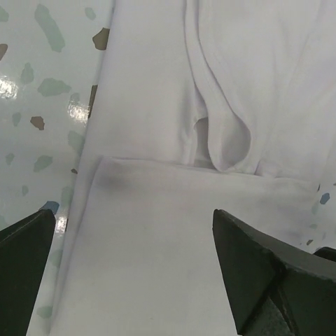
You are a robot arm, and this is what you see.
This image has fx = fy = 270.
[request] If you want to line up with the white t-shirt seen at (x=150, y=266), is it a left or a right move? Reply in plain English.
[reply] To grasp the white t-shirt seen at (x=150, y=266), the jaws have to slide right.
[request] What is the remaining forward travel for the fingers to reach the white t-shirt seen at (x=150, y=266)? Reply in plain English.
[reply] Along where the gripper points, the separation between its tips and the white t-shirt seen at (x=150, y=266) is 1.8 centimeters.
